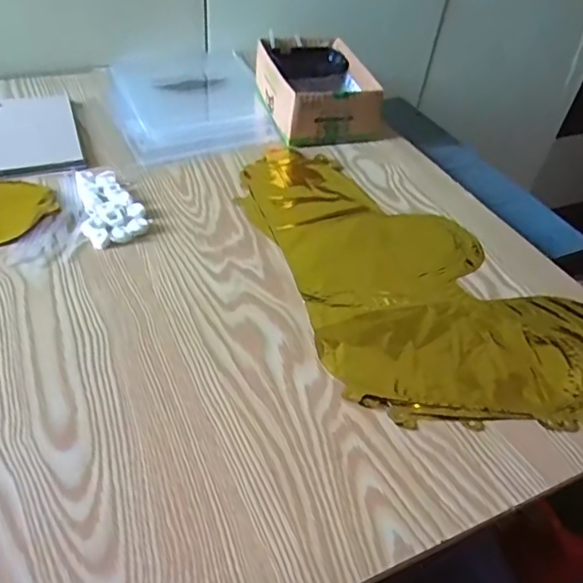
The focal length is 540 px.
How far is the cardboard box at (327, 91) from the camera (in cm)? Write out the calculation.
Endpoints: (259, 91), (383, 91)
Physical span ≈ 17.2 cm
Span in pixels = 383 − 259 = 124 px
Depth = focal length × physical span / span in pixels = 540 × 17.2 / 124 = 74.9 cm
